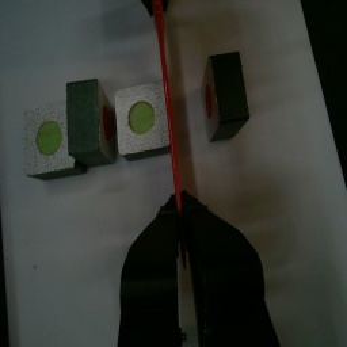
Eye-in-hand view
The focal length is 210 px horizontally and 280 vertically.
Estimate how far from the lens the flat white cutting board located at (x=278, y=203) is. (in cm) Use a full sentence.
Seen from the camera, the flat white cutting board located at (x=278, y=203) lies at a depth of 15.9 cm.
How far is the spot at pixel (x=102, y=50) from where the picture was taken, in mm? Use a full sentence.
The spot at pixel (x=102, y=50) appears at a camera distance of 164 mm.
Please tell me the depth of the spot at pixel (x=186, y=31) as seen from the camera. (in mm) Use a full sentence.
The range from the camera to the spot at pixel (x=186, y=31) is 165 mm.
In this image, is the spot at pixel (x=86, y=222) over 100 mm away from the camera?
Yes.
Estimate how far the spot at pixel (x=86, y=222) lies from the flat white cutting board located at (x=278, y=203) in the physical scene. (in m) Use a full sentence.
The flat white cutting board located at (x=278, y=203) and the spot at pixel (x=86, y=222) sit about 0.147 m from each other.
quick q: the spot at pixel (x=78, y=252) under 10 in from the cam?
Yes.
